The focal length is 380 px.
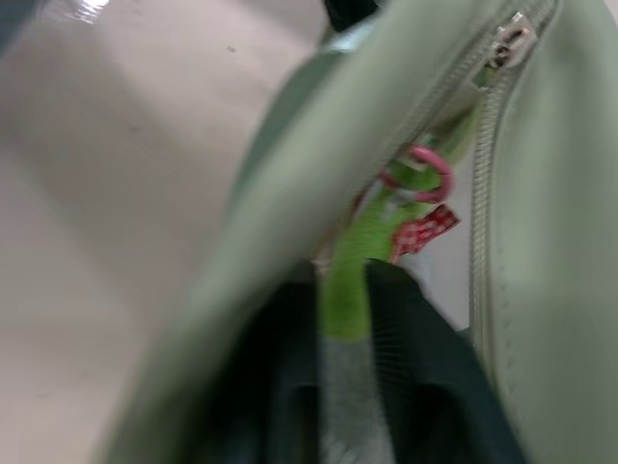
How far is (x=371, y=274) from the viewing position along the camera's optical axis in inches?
3.25

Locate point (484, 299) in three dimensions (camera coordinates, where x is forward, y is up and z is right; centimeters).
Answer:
(8.7, -1.5, 4.1)

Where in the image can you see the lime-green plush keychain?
[362,238]

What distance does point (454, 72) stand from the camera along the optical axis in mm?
73

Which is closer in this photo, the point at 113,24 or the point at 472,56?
the point at 472,56

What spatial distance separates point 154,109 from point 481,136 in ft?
0.606

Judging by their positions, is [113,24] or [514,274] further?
[113,24]

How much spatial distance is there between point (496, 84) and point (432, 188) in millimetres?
28

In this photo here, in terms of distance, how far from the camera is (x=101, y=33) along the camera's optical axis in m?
0.224

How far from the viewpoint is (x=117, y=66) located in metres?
0.220

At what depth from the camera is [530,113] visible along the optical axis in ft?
0.316

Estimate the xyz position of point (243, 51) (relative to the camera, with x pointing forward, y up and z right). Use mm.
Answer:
(254, 120, -40)

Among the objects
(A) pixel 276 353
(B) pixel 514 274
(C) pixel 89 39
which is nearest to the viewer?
(A) pixel 276 353

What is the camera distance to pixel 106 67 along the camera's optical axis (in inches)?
8.58

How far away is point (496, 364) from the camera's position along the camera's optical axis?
7.7cm

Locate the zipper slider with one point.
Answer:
(508, 43)

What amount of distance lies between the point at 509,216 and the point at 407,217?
24mm

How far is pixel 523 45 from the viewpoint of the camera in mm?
81

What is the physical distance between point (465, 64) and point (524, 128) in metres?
0.035
